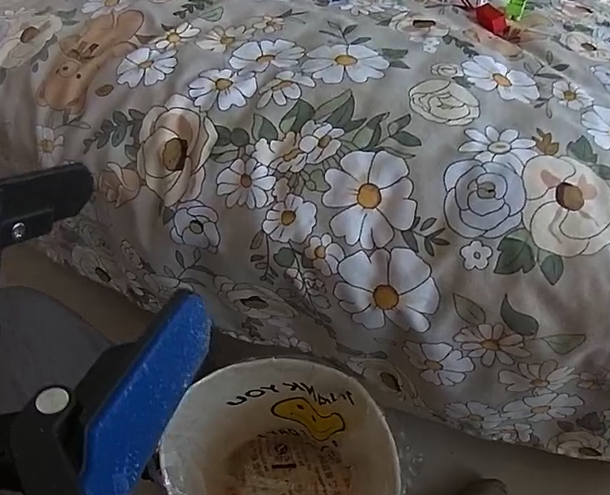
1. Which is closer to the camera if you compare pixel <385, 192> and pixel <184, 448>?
Between pixel <385, 192> and pixel <184, 448>, the one more in the foreground is pixel <385, 192>.
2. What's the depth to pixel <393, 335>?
Along the camera's viewing axis, pixel <393, 335> is 41.8 centimeters out.
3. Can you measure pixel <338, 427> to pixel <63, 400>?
The vector from pixel <338, 427> to pixel <63, 400> has a length of 59.7 centimeters.
